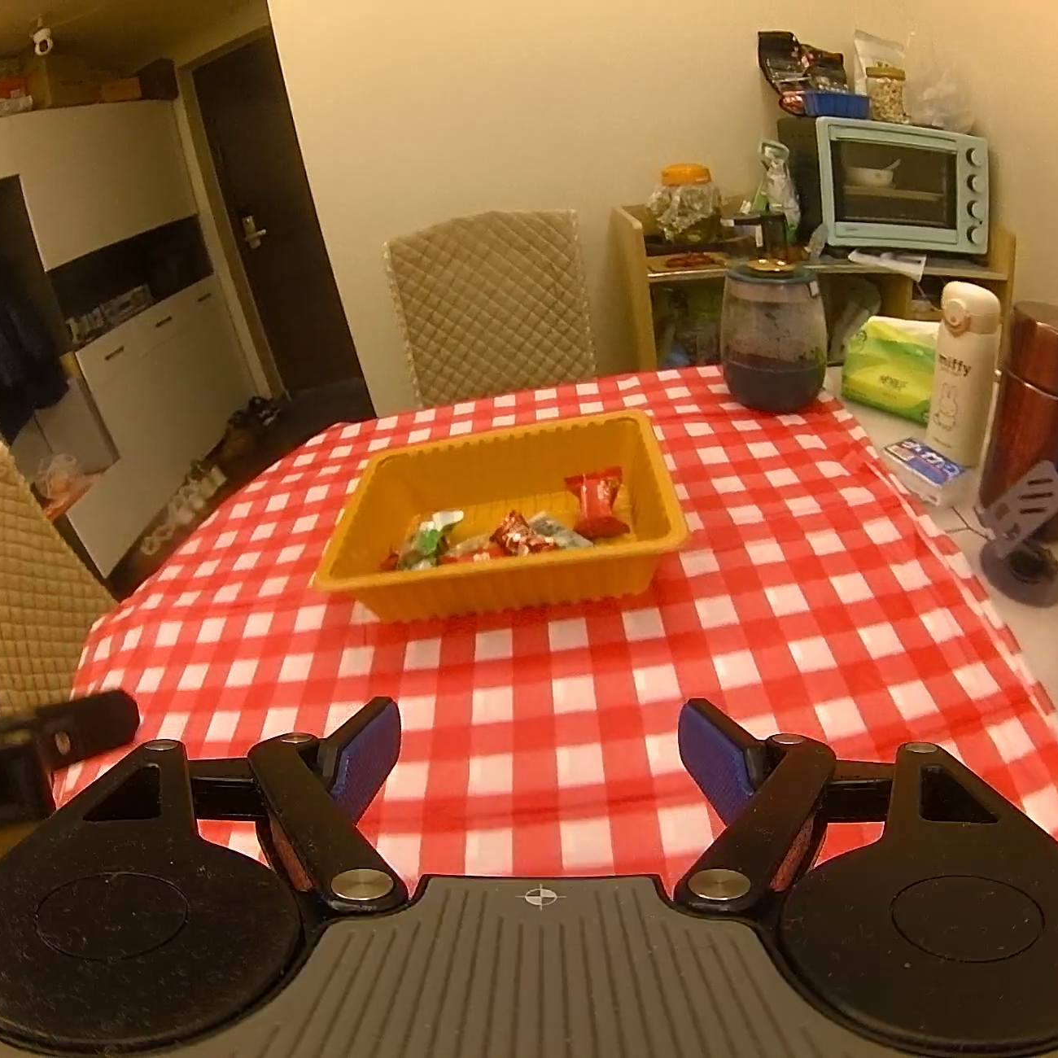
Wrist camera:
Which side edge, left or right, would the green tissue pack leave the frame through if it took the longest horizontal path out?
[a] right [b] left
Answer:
b
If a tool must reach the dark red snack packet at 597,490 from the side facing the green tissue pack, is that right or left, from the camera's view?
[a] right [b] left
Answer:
a
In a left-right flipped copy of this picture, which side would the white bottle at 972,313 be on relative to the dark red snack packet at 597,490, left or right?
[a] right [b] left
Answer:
b
